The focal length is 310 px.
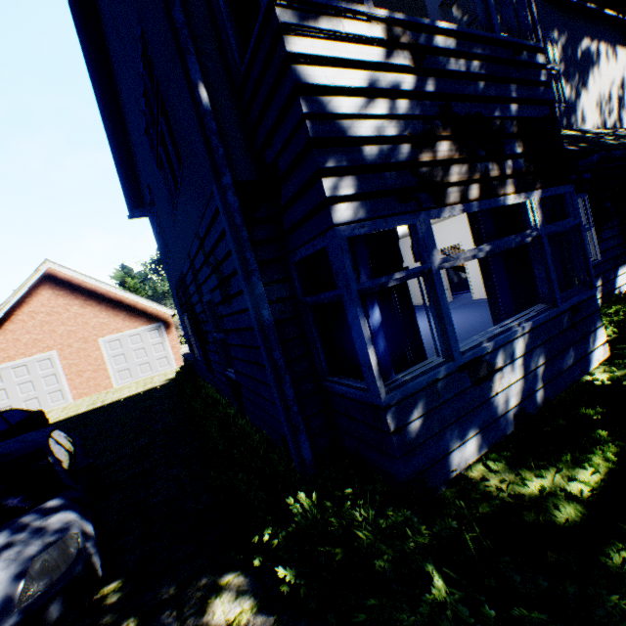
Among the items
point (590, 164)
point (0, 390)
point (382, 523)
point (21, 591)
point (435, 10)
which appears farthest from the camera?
point (0, 390)

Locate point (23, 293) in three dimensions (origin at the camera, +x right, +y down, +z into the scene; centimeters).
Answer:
(-1522, -100, 1648)

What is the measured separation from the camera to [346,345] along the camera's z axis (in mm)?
3537

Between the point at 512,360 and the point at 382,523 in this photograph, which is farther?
the point at 512,360

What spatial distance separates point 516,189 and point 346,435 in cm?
362

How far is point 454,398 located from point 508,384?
2.89 feet

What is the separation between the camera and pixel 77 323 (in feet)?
58.3

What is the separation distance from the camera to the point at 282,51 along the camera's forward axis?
8.51 feet

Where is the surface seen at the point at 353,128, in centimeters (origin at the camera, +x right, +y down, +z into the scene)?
(36, -164, 279)

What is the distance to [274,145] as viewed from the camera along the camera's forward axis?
314 cm

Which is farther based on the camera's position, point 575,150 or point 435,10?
point 435,10

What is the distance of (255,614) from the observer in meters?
2.77

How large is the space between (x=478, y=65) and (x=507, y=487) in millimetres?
4524

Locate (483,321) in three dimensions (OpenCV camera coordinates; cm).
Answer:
(478, 23, 876)

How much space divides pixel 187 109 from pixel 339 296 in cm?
277

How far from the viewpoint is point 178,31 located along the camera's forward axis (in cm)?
319

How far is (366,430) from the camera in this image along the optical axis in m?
3.12

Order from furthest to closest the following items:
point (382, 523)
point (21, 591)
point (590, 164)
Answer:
1. point (590, 164)
2. point (21, 591)
3. point (382, 523)

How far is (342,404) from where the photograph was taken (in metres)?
3.41

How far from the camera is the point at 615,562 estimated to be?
2.14 m

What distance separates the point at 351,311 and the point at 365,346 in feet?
1.08

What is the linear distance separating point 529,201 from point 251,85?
3600 millimetres

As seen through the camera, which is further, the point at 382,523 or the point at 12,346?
the point at 12,346
